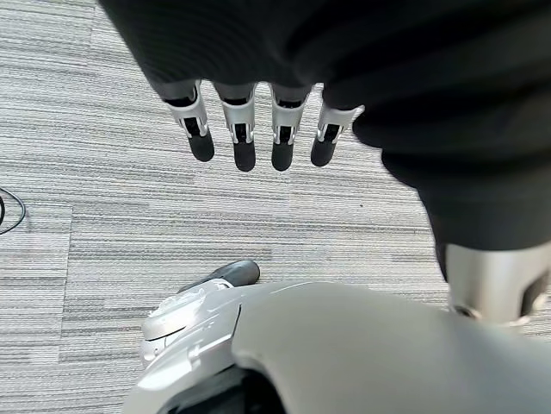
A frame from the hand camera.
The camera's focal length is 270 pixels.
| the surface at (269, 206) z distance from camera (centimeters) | 62.3 |
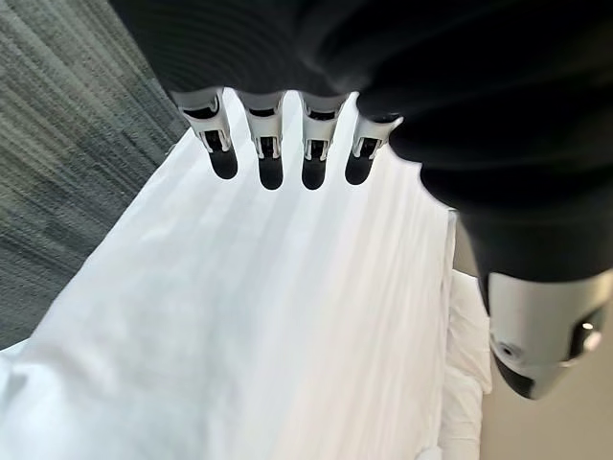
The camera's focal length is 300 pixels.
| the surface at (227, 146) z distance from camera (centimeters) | 14.6 |
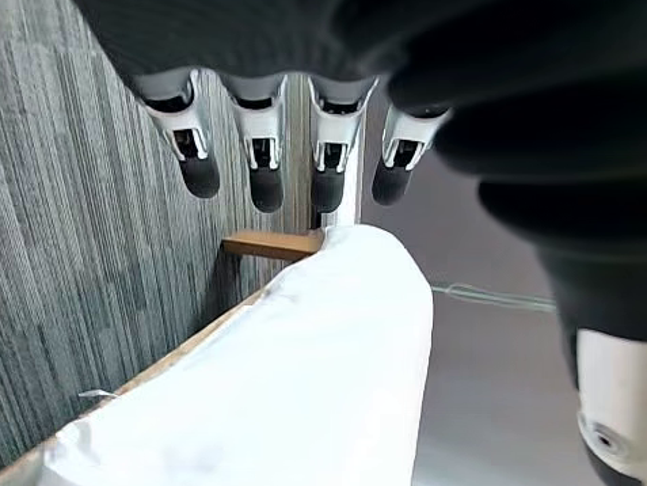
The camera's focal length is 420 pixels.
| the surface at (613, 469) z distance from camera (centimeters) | 9.9 |
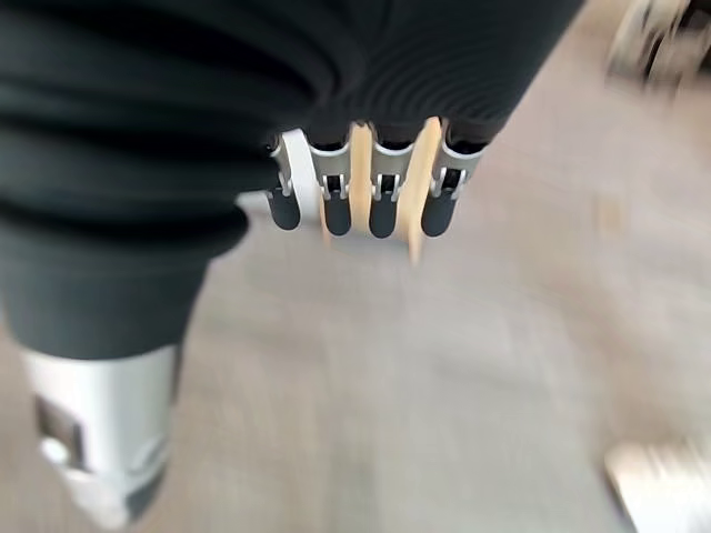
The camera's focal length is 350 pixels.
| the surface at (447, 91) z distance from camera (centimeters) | 7.2 |
